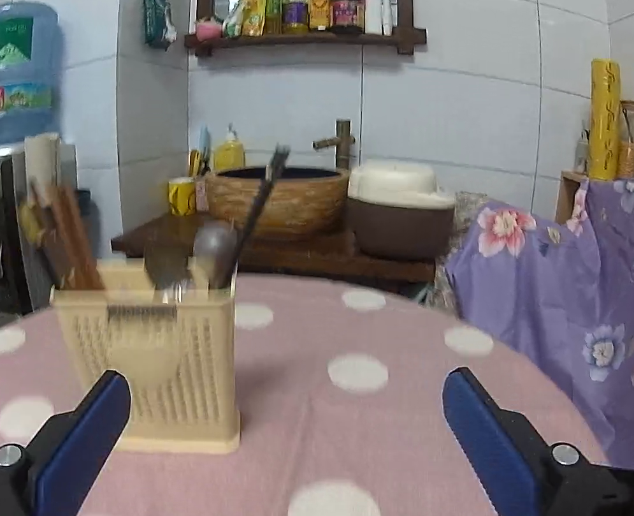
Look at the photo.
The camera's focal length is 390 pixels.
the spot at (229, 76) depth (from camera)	117.5 centimetres
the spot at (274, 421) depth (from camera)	35.1 centimetres
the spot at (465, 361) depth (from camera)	45.7 centimetres
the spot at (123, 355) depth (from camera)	26.1 centimetres
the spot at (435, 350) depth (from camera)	48.2 centimetres
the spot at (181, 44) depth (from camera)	110.8 centimetres
